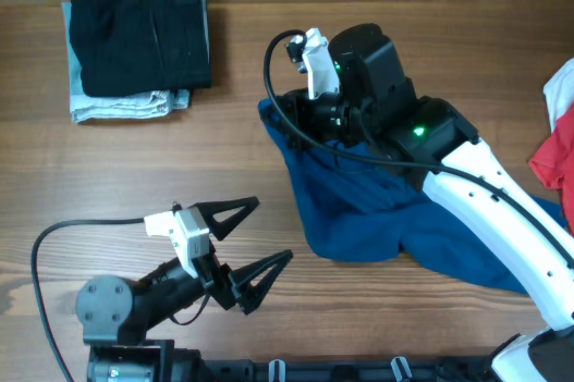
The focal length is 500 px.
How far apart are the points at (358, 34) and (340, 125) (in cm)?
10.4
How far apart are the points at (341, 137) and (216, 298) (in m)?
0.232
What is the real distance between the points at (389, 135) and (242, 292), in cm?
23.3
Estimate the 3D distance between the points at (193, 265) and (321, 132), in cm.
21.1
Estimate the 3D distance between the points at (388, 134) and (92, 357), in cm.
40.8
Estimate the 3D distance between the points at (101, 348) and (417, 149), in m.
0.410
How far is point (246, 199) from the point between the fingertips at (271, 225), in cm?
4.9
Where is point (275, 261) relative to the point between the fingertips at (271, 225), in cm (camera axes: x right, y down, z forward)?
0.8, 3.8, -4.2
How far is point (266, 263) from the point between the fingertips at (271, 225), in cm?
6.4
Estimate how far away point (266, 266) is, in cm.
56.1
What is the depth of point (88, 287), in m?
0.493
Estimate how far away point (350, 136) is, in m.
0.563
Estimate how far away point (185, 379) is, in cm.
67.5
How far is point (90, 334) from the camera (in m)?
0.481
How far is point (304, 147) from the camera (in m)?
0.581
